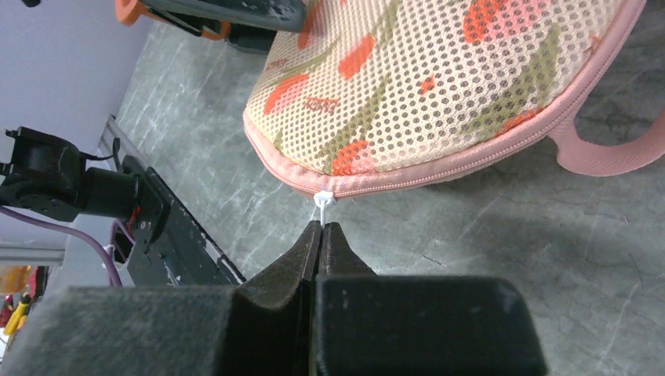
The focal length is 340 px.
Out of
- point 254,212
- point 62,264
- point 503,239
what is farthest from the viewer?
point 62,264

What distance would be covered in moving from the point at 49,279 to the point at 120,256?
1.294 feet

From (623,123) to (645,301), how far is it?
7.6 centimetres

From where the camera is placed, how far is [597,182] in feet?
0.494

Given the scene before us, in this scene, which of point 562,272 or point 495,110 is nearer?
point 495,110

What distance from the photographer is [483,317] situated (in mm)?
31

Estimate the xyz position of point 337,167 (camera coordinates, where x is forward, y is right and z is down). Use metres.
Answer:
(0.132, 0.000, -0.008)

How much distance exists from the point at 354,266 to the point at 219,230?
0.905 feet

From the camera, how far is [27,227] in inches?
25.58

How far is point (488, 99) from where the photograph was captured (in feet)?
0.353

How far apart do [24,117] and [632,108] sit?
816 mm

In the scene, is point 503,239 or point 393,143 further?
point 503,239

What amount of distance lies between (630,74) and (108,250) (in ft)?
2.001

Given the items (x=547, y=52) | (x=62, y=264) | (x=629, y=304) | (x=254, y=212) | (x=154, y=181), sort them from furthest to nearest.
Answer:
(x=62, y=264), (x=154, y=181), (x=254, y=212), (x=629, y=304), (x=547, y=52)

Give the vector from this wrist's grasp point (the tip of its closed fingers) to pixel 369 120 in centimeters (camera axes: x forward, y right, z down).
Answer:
(-1.9, 1.8, -4.4)

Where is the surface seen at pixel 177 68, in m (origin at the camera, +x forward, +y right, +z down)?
(0.500, -0.238, -0.175)

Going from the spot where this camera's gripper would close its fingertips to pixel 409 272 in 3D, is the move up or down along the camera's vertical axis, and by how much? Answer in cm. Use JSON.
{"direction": "down", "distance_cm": 3.2}

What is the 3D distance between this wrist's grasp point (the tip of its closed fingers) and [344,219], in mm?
91

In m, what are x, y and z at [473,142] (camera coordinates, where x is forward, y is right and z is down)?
(0.108, 0.043, -0.014)

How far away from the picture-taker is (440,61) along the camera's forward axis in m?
0.118

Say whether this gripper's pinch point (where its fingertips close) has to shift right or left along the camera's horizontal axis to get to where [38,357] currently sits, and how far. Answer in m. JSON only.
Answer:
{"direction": "left", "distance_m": 0.020}

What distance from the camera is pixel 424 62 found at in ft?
0.400

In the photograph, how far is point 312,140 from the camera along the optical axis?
5.55 inches

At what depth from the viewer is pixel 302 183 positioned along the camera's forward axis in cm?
14.0

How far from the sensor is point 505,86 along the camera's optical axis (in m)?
0.107

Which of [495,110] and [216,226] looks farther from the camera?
[216,226]

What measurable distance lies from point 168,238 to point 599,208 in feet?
1.340
